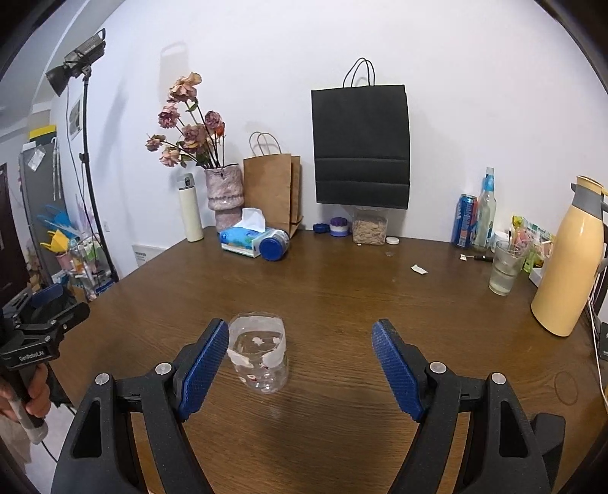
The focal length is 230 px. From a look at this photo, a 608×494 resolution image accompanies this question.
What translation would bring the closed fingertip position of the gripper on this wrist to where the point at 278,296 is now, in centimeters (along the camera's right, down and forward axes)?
(-4.5, 4.1, 32.9)

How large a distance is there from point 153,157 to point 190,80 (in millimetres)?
652

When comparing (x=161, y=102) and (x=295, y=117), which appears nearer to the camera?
(x=295, y=117)

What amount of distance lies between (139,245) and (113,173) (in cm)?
50.7

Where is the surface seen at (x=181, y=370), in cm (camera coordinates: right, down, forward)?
(-4.4, 4.1, 7.0)

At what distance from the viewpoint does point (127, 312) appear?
1.329ft

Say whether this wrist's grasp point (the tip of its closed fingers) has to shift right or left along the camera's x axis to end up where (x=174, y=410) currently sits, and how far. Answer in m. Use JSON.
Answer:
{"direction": "left", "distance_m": 0.042}

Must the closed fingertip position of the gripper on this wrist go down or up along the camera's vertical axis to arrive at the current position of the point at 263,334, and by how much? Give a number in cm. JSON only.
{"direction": "down", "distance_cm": 5.1}

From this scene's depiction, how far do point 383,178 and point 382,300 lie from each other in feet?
0.995

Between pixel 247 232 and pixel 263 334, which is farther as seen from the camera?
pixel 247 232

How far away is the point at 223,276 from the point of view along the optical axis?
538 mm

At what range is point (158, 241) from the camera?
3.683 feet

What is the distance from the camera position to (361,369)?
11.36 inches

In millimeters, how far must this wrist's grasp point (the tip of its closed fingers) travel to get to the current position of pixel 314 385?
193

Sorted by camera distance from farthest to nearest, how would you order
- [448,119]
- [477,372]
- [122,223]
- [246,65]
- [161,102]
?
[122,223] → [161,102] → [246,65] → [448,119] → [477,372]

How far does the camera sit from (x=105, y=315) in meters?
0.389

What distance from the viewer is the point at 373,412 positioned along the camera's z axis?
22.5 centimetres

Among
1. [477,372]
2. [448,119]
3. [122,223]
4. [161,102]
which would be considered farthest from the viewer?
[122,223]

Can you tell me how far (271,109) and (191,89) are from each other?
0.297m

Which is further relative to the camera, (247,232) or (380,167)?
(247,232)

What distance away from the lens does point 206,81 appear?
661 mm

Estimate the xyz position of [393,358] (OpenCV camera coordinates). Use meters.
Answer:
(0.039, 0.042, 0.085)

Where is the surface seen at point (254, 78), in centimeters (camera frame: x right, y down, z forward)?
(-15.8, -61.4, 61.9)

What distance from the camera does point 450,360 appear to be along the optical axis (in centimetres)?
27.3

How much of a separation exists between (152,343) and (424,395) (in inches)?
16.57

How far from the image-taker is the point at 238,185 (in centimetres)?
75.0

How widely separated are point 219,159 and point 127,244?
107.1cm
